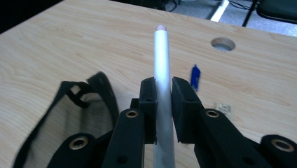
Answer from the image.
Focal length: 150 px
Between the small blue cap near [195, 76] and the surface at [165, 87], the one that comes first in depth is the surface at [165, 87].
From the lens, the grey pen near [162, 80] is about 96mm away.
The camera is separated from the surface at [106, 52] by 339mm.
Of the surface at [61, 46] and the surface at [160, 139], the lower depth value goes to the surface at [160, 139].
